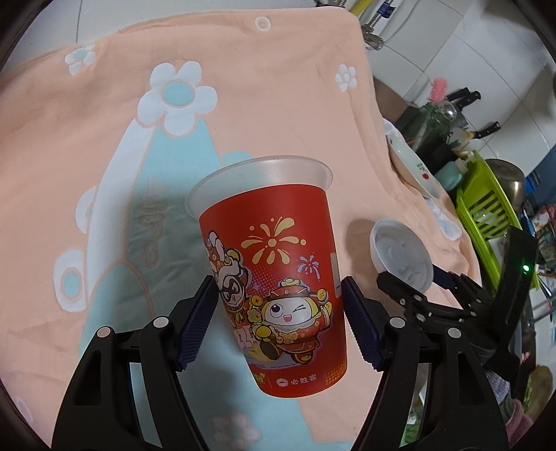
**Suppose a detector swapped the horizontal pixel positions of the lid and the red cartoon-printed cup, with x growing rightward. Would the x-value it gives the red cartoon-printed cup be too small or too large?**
Too large

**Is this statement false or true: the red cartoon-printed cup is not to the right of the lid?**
True

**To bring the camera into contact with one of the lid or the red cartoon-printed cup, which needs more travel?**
The lid

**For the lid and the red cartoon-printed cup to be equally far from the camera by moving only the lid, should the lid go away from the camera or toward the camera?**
Toward the camera

